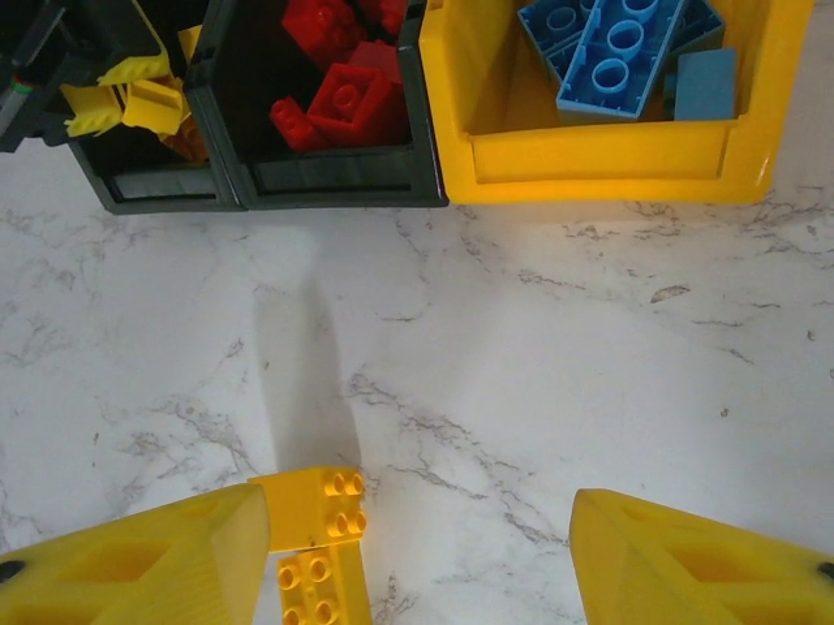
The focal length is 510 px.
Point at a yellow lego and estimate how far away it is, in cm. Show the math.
Location: (314, 501)
Opposite edges: (304, 470), (318, 546)
Span in the image = √((318 - 304)² + (546 - 470)²) = 77 px
Real span ≈ 3.0 cm
Depth = focal length × real span / span in the image = 510 × 3.0 / 77 = 19.9 cm
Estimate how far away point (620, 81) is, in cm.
19.8
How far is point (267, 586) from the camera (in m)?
0.242
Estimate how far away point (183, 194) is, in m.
0.297
